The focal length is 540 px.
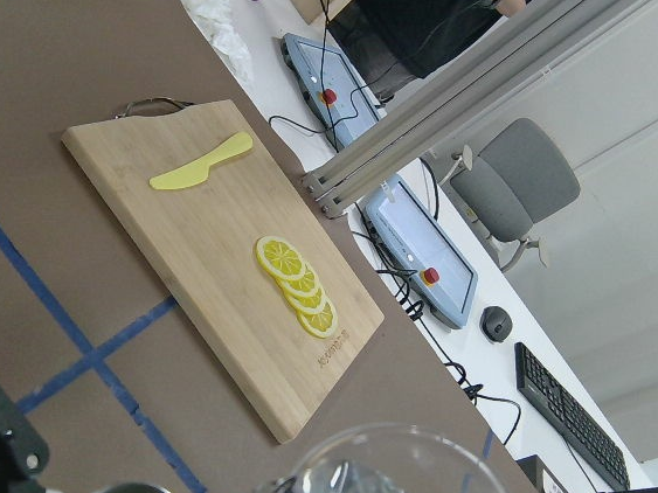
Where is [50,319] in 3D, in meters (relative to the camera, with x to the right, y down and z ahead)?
(-0.198, 0.052, 0.390)

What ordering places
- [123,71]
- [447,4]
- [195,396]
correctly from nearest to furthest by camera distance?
1. [195,396]
2. [123,71]
3. [447,4]

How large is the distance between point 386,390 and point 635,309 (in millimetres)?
2320

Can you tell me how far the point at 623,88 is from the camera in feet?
7.118

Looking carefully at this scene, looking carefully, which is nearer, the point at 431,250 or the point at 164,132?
the point at 164,132

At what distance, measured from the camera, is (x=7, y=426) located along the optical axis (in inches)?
7.19

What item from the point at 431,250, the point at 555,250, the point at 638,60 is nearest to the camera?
the point at 431,250

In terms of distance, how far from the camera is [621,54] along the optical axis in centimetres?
212.7

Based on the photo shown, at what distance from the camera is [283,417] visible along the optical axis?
47.6cm

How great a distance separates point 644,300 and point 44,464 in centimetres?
276.6

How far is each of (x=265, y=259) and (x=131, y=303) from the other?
149 mm

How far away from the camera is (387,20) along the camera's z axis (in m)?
1.460

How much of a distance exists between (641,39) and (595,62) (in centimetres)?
17.7

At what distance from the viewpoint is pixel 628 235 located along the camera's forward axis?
2.389m

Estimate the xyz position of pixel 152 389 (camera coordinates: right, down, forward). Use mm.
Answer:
(-135, 110, 420)

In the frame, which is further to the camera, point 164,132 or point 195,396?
point 164,132

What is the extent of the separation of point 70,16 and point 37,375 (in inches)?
14.96

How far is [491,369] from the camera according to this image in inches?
42.35

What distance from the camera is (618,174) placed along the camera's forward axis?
7.567 ft

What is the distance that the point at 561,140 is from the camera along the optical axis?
2.345 m

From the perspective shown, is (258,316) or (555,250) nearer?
(258,316)

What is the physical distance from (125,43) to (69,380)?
386mm

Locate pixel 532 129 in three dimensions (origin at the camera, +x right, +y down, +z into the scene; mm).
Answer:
(824, -476, 2165)
